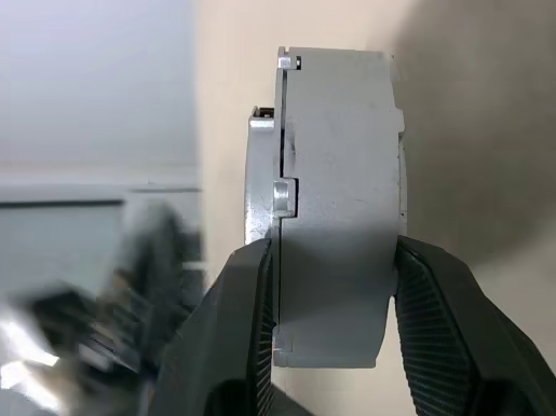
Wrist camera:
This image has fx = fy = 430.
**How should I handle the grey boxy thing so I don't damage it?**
Hold it gently but firmly by its opposite sides, and avoid pressing on the small tabs along its edge.

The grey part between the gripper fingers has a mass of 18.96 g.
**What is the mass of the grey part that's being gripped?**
Its mass is 18.96 g.

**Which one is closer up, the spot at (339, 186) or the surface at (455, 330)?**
the surface at (455, 330)

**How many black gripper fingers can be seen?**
There are two black gripper fingers.

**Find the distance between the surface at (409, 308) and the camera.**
about 8.2 cm

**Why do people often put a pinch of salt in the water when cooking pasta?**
Salt seasons the pasta as it cooks, giving it more flavour.

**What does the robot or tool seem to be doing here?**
Gripping a grey metal-looking part

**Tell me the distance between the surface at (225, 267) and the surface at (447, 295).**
about 3.8 cm

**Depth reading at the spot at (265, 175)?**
about 9.9 cm

